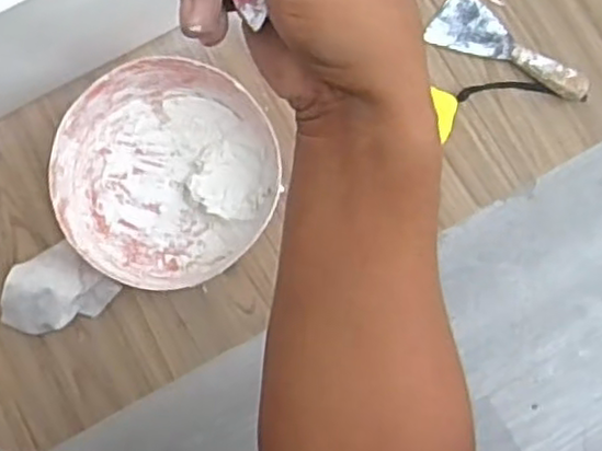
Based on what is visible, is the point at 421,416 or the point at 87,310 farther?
the point at 87,310

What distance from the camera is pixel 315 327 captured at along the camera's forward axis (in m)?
0.34

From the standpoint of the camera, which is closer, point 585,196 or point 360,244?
point 360,244

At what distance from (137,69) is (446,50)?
0.30 metres

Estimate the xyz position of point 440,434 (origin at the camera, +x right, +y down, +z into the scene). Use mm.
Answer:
(64, 96, 353)

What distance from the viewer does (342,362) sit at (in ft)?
1.10

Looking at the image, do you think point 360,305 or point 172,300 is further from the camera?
point 172,300

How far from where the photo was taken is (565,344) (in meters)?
0.70

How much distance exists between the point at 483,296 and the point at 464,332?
3.8cm

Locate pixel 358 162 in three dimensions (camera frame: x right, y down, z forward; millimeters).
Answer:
(24, -26, 308)

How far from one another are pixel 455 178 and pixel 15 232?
42.6 cm

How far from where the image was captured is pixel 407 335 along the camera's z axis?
337 mm

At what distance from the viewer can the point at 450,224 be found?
0.72 m

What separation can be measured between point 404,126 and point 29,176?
0.53 meters

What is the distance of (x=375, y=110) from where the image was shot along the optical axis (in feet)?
0.96

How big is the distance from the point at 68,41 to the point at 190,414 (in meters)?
0.37

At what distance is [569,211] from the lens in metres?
0.72

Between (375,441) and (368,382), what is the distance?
0.091ft

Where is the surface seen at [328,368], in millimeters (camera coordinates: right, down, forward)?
(12, 63, 338)

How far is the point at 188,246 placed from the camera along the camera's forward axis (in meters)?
0.71

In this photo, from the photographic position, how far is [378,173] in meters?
0.31
